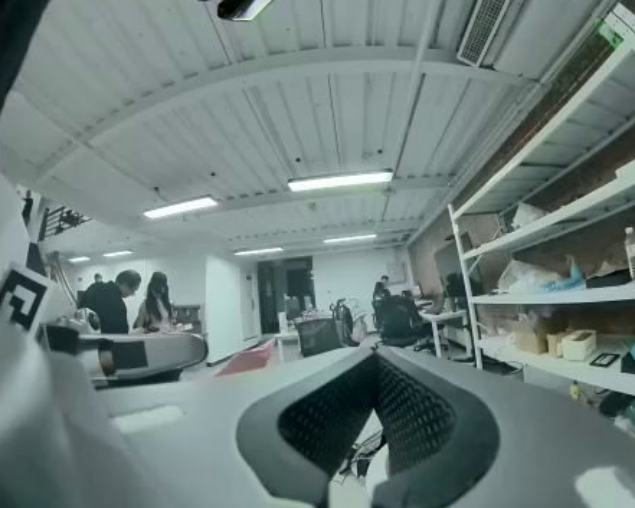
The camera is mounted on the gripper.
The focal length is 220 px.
- nearer the camera, the spot at 439,95 or the spot at 533,301: The spot at 533,301.
- nearer the camera, the spot at 248,341 or the spot at 530,334: The spot at 530,334.
- sensor-to-spot at 468,170 distance: 198 cm.
- the spot at 497,314 depth (from camera): 191 cm.
- the spot at 530,334 to the spot at 533,301 straight line: 27 cm.
- camera-to-spot at 413,146 distance: 214 cm.
